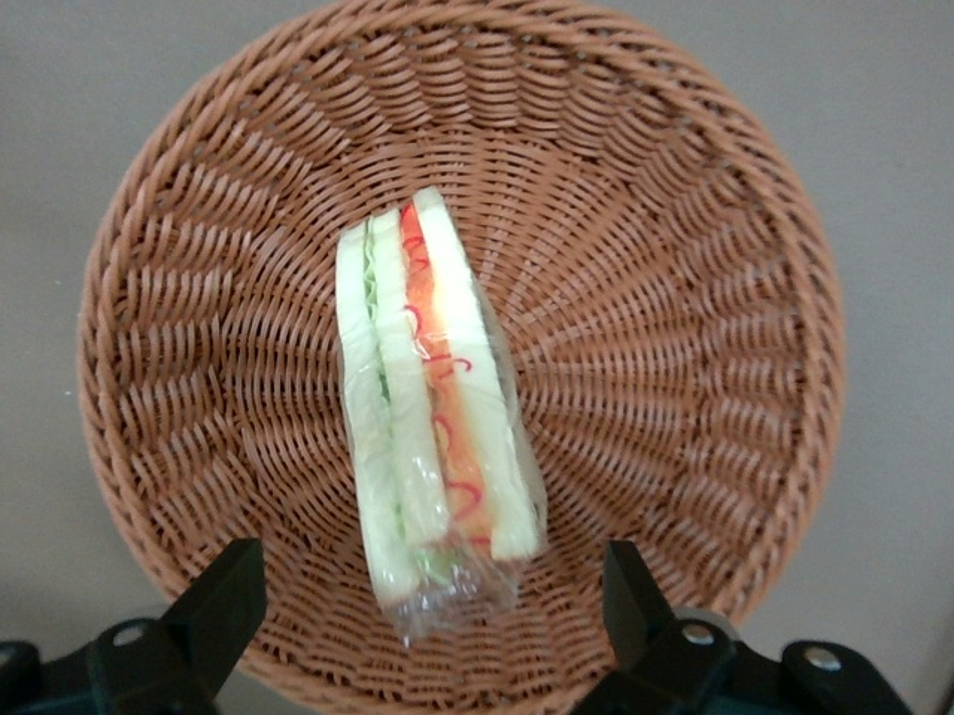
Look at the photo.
Does this frame include the sandwich? Answer: Yes.
